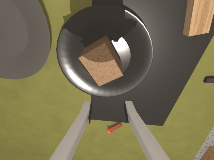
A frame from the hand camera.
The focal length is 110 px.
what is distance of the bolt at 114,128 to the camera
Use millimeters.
383
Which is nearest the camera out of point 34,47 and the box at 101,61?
box at 101,61
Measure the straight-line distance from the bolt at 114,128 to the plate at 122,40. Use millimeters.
284
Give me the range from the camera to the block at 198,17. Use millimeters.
196
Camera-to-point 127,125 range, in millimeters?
396
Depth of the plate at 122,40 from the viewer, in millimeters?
237
